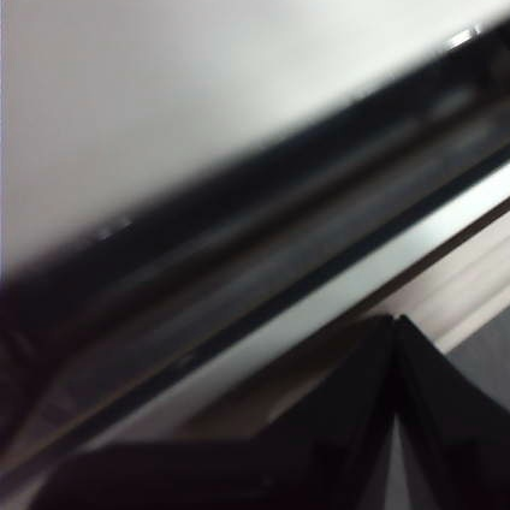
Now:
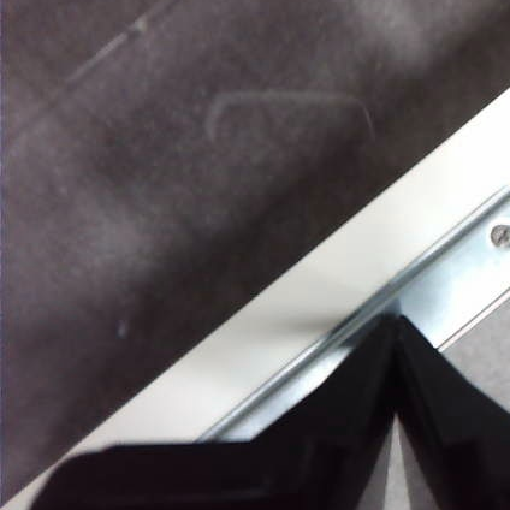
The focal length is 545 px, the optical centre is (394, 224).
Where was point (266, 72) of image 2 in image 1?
hidden
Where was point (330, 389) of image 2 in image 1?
on the gripper
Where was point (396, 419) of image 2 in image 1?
on the gripper
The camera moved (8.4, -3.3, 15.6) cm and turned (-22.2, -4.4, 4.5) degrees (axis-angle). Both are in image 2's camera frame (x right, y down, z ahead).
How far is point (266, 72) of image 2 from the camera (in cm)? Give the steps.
In image 1: hidden, so can't triangulate
Depth: about 16.1 cm
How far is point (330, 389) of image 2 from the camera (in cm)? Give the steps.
In image 1: it moves with the camera, so can't triangulate
Depth: about 9.4 cm
